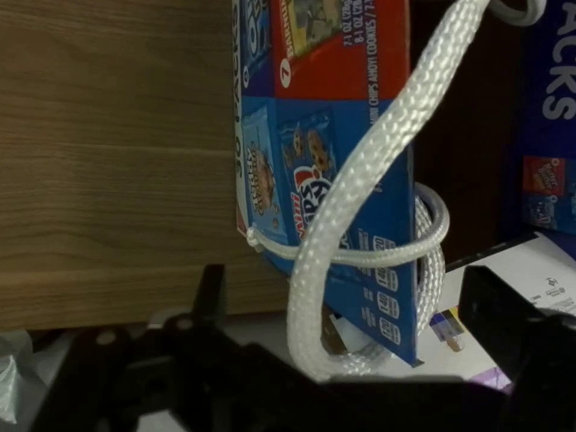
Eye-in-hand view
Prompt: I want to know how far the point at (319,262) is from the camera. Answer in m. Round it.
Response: The depth is 0.16 meters.

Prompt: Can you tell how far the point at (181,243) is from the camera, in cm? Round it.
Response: It's about 39 centimeters away.

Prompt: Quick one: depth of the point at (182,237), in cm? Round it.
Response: The point at (182,237) sits about 39 centimeters away.

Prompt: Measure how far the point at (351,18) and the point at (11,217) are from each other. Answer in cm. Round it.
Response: roughly 30 centimeters

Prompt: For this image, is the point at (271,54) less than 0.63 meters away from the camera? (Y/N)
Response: Y

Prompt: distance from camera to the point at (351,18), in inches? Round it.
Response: Somewhere near 7 inches.

